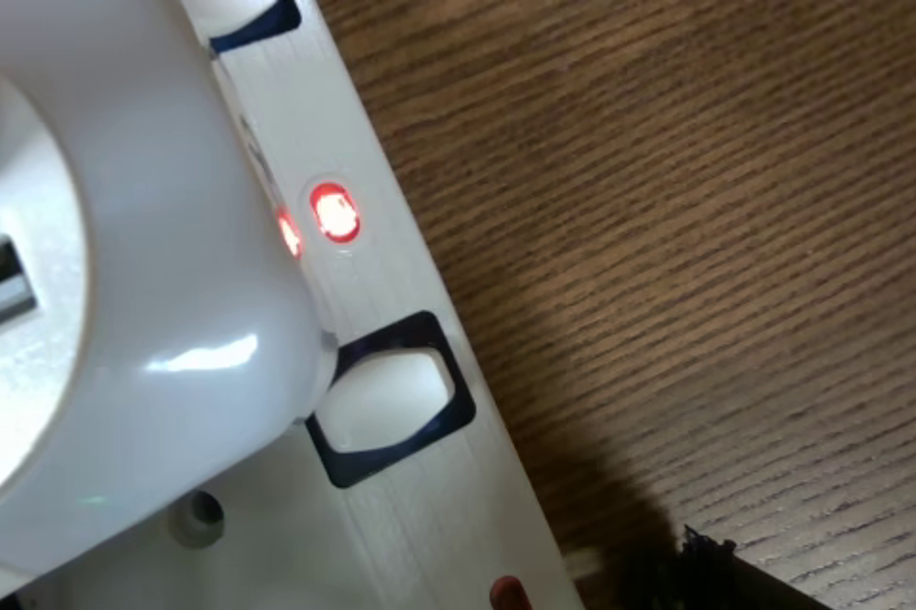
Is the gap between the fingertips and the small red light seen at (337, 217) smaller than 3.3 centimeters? No.
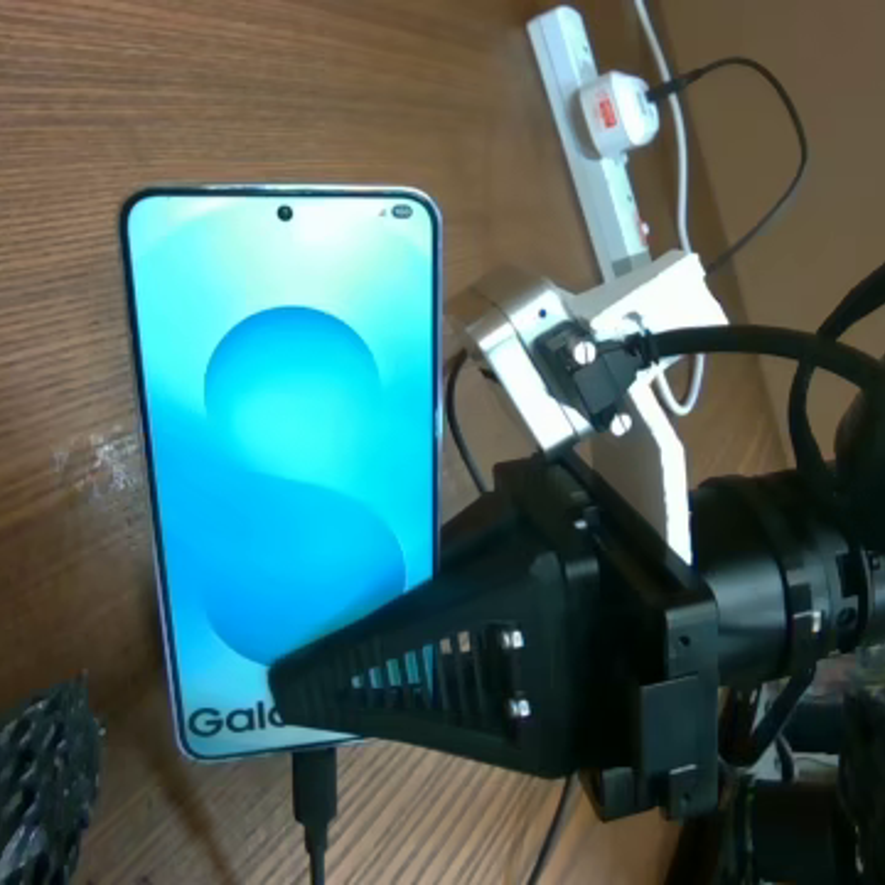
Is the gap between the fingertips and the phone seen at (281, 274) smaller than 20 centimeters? Yes.
